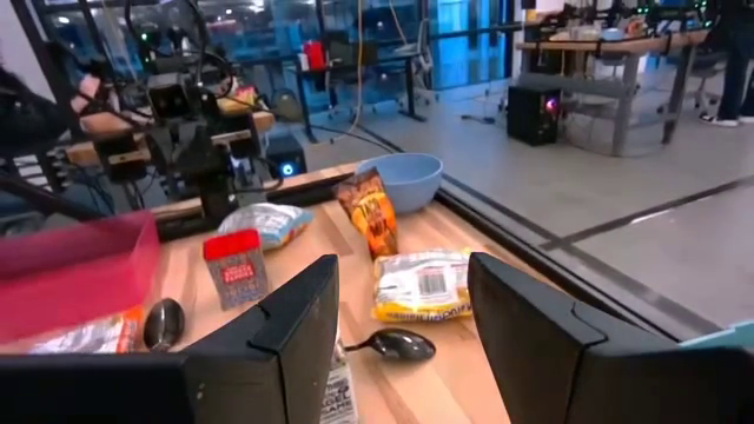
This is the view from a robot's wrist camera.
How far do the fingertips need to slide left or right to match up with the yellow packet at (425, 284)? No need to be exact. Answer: 2 in right
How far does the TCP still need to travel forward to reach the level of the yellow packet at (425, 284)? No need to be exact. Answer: about 11 in
